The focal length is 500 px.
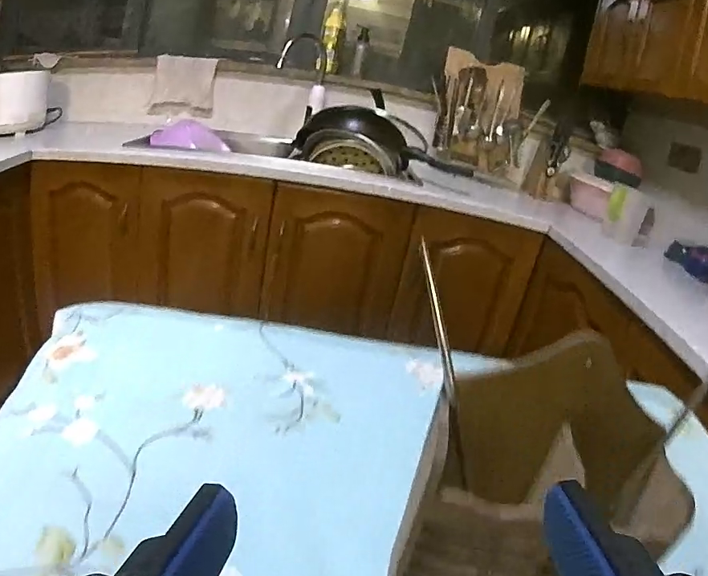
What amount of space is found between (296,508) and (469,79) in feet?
4.668

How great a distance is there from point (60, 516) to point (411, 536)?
0.771 ft

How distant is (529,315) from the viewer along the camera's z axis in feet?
4.171

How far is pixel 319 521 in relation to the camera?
0.315 meters

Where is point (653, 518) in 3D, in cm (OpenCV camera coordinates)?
(16.3, 12.1, 21.2)

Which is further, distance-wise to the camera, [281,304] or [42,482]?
[281,304]

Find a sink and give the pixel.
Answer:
(242, 145)

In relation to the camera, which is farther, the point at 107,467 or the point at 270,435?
the point at 270,435

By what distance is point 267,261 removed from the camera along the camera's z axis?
1264 millimetres

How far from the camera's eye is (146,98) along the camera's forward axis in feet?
5.199

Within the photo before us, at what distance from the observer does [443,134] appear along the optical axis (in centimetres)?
149.4

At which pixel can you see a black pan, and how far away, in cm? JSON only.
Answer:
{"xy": [360, 125], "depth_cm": 126.8}

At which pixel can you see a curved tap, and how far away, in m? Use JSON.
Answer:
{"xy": [317, 93], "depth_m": 1.480}

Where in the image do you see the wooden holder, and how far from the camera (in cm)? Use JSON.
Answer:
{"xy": [522, 473], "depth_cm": 26.2}

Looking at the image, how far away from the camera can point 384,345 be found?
0.553 meters

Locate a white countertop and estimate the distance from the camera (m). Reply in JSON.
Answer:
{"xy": [674, 305], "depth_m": 0.819}

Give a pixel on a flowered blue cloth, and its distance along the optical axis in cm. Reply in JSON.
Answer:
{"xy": [152, 473], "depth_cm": 32.3}

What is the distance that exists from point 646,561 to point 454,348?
4.394 ft

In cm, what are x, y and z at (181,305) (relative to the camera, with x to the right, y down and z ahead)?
(-47.2, 3.9, 130.5)

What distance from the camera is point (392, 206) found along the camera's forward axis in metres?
1.221

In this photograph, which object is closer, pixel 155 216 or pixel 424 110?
pixel 155 216

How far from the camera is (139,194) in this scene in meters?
1.178

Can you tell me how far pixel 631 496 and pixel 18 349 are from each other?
1.496 meters
